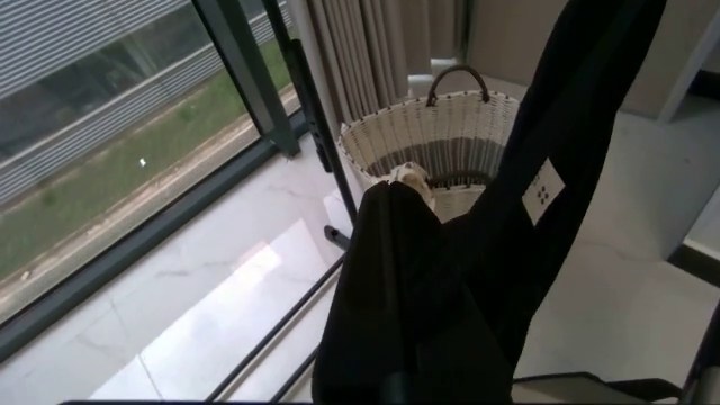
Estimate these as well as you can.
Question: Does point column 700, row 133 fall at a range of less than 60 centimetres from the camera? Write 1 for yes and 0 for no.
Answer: 0

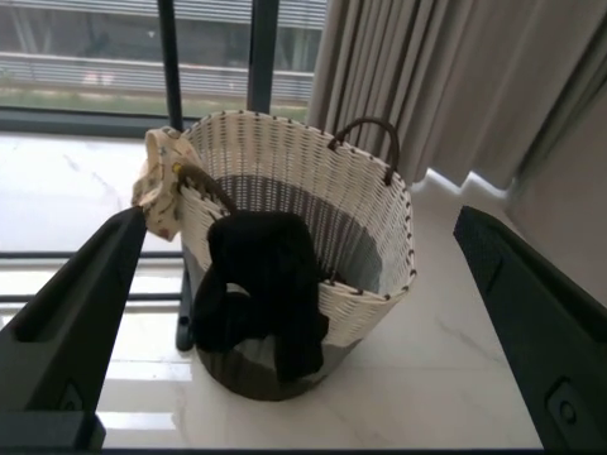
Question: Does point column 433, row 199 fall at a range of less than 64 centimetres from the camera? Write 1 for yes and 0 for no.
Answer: 0

